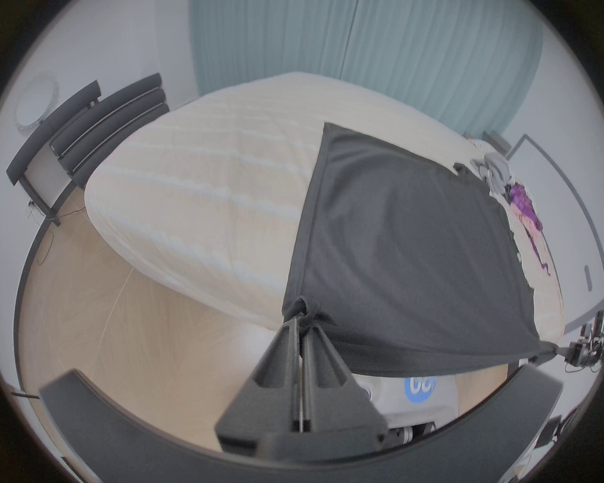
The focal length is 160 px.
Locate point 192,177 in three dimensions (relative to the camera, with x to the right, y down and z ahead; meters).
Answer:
(-0.148, -0.087, 0.189)

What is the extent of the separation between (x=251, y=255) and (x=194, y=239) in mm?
67

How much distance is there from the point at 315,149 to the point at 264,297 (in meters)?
0.242

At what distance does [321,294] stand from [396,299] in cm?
7.9

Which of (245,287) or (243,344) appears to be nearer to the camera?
(245,287)

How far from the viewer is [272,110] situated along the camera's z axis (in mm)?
332

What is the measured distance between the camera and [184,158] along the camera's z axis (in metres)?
0.208

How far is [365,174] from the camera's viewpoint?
0.233 metres

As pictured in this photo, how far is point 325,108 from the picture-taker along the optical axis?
38.7cm

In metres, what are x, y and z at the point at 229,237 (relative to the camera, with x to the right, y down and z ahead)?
(-0.074, -0.004, 0.160)

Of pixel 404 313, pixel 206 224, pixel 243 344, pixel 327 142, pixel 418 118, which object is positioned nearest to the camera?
pixel 404 313

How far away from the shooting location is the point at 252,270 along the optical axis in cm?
15.3

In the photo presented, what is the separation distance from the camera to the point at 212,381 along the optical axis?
37.7 cm

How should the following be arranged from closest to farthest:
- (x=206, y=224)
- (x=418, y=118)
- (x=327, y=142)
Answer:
(x=206, y=224), (x=327, y=142), (x=418, y=118)

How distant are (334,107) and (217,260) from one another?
1.726 feet

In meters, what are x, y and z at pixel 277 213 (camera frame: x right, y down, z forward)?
(-0.027, -0.032, 0.180)

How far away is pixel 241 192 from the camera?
0.187m

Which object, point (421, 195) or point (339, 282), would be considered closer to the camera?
point (339, 282)

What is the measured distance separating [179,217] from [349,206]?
0.672 feet

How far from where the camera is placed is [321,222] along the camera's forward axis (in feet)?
0.585

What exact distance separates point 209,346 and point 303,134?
2.104 feet

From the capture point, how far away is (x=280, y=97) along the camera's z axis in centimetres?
40.6
